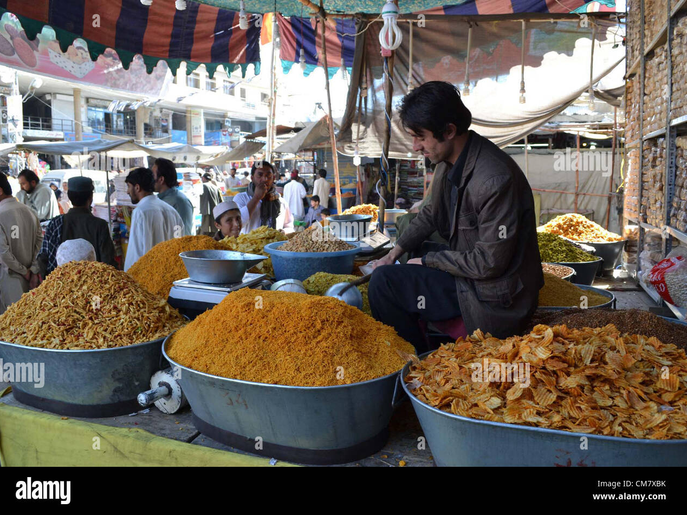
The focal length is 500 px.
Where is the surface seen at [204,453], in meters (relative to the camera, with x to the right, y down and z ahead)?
(-0.42, 0.59, 1.52)

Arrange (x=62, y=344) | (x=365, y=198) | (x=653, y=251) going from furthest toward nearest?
(x=365, y=198)
(x=653, y=251)
(x=62, y=344)

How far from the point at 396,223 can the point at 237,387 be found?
2.03 m

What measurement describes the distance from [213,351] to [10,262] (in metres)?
3.26

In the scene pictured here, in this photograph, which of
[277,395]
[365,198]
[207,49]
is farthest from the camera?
[365,198]

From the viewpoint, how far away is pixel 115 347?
1.72 m

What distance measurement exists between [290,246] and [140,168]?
1.63 meters

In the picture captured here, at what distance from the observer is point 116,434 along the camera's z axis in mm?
1664

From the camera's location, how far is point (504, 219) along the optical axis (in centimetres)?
161

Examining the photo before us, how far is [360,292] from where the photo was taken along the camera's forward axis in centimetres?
228

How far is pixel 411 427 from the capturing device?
168 cm

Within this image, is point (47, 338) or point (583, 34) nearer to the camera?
point (47, 338)

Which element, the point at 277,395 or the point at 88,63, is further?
the point at 88,63

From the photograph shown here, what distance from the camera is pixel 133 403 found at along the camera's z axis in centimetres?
183

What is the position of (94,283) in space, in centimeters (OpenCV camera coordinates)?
(-94, 10, 190)

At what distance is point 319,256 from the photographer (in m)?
2.46

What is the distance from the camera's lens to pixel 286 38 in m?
5.79

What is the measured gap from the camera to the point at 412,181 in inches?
396

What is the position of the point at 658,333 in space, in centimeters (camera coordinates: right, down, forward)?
(97, 24, 156)

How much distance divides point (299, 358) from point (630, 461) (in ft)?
2.73

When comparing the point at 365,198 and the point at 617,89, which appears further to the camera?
the point at 365,198

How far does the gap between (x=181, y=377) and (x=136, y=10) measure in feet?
12.3

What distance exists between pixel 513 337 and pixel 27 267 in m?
4.07
